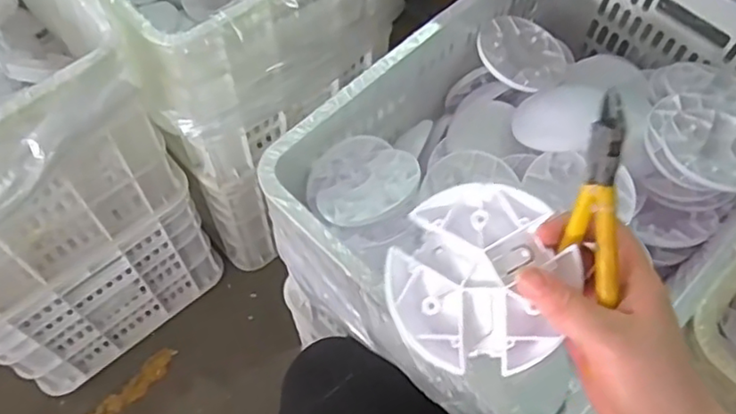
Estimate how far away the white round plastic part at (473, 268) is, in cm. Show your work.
Edge pixels: (385, 279), (584, 279)
Actual size ≈ 11.6 cm
Size in the image = 584 − 385 = 199 px
Focal length ≈ 640 px
Depth = focal length × actual size / size in the image = 640 × 11.6 / 199 = 37.3 cm
